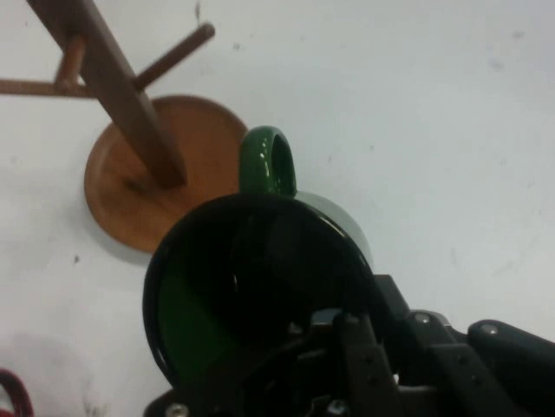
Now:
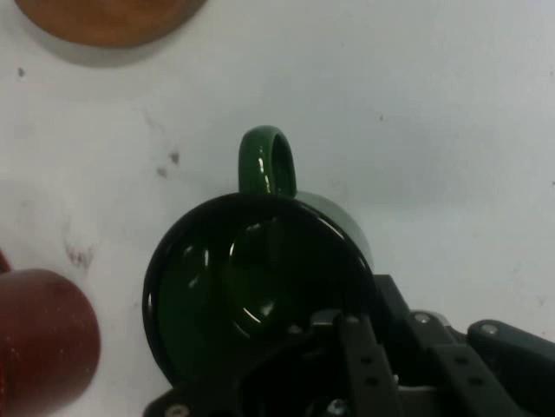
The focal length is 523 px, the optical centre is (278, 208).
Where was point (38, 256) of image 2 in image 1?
[60, 399]
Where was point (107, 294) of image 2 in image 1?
out of view
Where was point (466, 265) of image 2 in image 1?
out of view
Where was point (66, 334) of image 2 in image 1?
out of view
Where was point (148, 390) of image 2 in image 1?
out of view
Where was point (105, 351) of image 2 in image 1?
out of view
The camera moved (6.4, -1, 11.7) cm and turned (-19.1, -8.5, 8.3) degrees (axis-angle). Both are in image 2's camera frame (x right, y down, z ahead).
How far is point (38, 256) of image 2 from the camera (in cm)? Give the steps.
In image 1: (60, 399)
Lens distortion: small
Corrected for the turn = (60, 399) rotated by (19.1, 8.5, -8.3) degrees = (172, 234)
Shift in x = 172 - 38 = 134 px
Pixels from centre = 172 - 278 = -106 px
Depth = (focal length · move right - pixels from centre · move ahead) / shift = (523 · 6.4 - (-106) · 11.7) / 134 = (3347.2 - (-1240.2)) / 134 = 4587.4 / 134 = 34.2 cm
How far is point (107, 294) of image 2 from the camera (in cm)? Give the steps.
In image 1: out of view, so can't triangulate
Depth ≈ 32.8 cm
